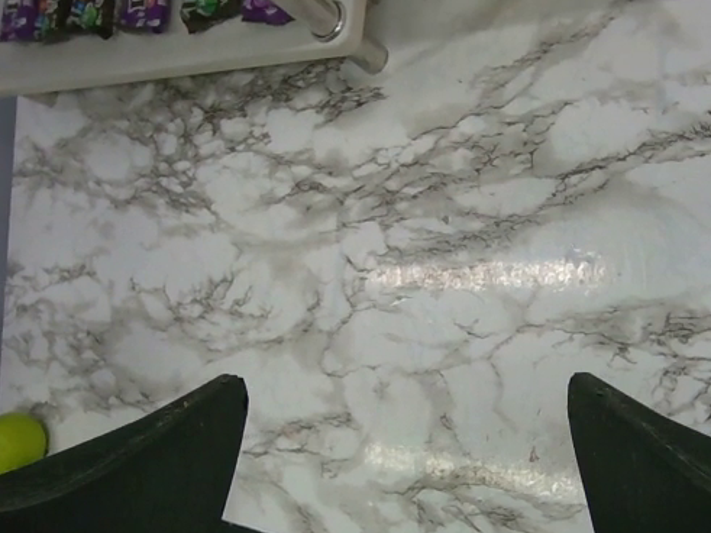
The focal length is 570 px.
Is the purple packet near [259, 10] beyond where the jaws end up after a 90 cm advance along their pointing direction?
no

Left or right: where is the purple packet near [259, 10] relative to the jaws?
That's left.

